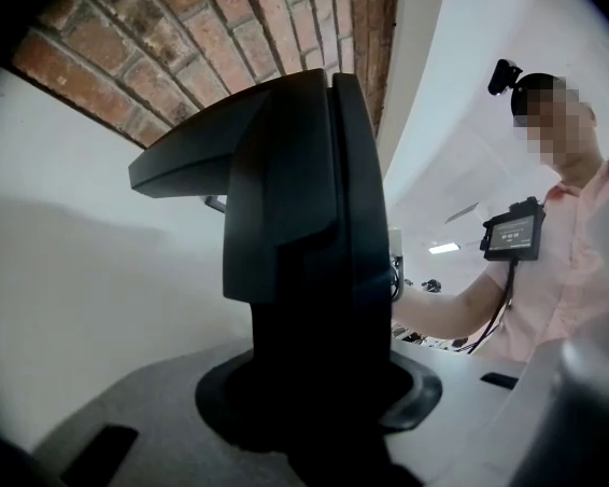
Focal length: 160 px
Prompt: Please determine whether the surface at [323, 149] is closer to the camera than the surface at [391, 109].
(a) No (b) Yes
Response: b

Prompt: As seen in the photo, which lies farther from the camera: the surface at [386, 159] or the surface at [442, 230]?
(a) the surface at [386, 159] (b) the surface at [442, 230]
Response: b

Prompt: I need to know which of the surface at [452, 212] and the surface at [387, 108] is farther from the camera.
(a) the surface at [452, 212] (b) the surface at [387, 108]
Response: a

